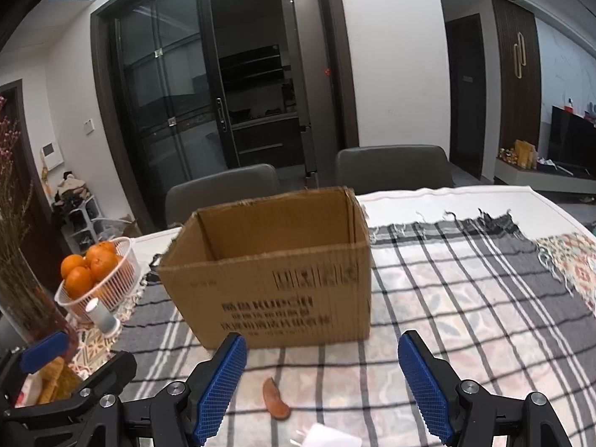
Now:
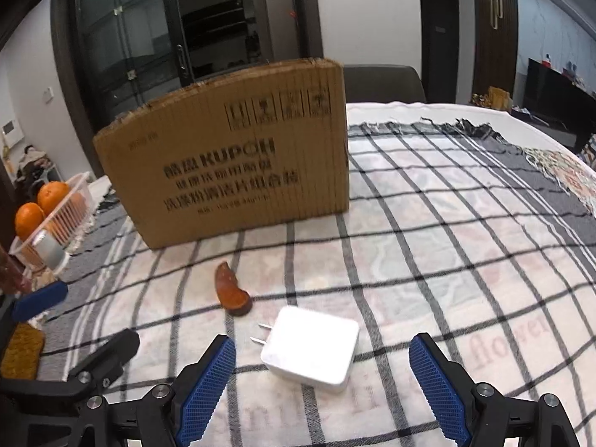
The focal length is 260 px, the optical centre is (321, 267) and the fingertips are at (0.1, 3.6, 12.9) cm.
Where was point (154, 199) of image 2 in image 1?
[212, 320]
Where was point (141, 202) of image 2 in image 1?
[200, 320]
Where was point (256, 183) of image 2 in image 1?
[296, 322]
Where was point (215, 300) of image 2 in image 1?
[263, 405]
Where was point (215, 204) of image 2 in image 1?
[263, 331]
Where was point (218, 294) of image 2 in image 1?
[265, 401]
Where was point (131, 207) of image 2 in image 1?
[189, 321]
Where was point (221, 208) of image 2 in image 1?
[268, 334]
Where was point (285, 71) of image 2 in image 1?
[322, 251]
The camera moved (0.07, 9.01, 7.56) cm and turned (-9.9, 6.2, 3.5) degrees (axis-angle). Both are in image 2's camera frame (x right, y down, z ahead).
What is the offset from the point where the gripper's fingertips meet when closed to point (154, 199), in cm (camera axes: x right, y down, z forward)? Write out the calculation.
Same point in image 1: (212, 320)
Lens distortion: too large to triangulate
Depth by eye ≈ 20.8 cm
Right of the camera ≈ -16.2 cm
Down from the camera ≈ -6.6 cm
From the fingertips = (right, down, depth) - fingertips = (-16.2, -6.6, 20.8) - (0.1, 3.6, 12.9) = (-16.3, -10.2, 7.9) cm
If I closed now, would that point be between the fingertips? no
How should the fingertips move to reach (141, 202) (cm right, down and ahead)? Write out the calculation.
Same point in image 1: (200, 320)
Lens distortion: too large to triangulate
Depth by eye ≈ 20.6 cm
Right of the camera ≈ -17.8 cm
Down from the camera ≈ -6.5 cm
From the fingertips = (right, down, depth) - fingertips = (-17.8, -6.5, 20.6) - (0.1, 3.6, 12.9) = (-17.9, -10.1, 7.7) cm
If I closed now, would that point be between the fingertips? no
